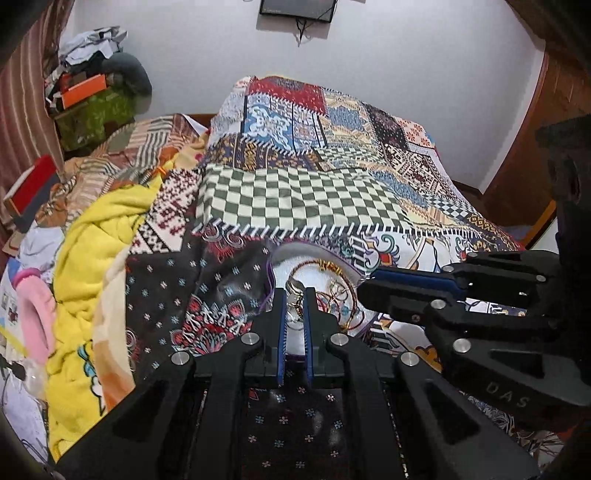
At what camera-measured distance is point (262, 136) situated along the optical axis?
17.40 inches

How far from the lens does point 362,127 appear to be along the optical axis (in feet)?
1.964

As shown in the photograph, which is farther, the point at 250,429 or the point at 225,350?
the point at 250,429

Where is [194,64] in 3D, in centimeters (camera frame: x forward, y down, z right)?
(97.8, -105.5, -61.8)

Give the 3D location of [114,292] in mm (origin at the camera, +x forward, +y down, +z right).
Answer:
(173, 56, -188)

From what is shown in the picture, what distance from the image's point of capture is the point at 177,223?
0.218m

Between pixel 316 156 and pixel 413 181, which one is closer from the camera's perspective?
pixel 316 156

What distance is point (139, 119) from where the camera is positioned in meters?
1.178

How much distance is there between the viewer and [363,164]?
0.406 meters

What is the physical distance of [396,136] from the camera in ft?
2.074

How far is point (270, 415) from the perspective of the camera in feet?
0.385

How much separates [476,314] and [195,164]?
1.554ft

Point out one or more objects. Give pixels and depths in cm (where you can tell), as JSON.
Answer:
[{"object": "red box", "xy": [33, 181]}, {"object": "yellow blanket", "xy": [96, 259]}, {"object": "orange box", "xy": [83, 91]}, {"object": "patchwork quilt", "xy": [303, 192], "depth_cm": 27.2}, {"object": "shallow white dish", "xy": [314, 248], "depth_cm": 19.6}]

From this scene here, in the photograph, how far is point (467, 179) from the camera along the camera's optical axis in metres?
1.698

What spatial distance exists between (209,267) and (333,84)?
1.420 meters

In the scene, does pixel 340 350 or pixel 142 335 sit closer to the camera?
pixel 340 350

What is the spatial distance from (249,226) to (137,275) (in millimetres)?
125

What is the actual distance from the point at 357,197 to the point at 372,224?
0.148 feet
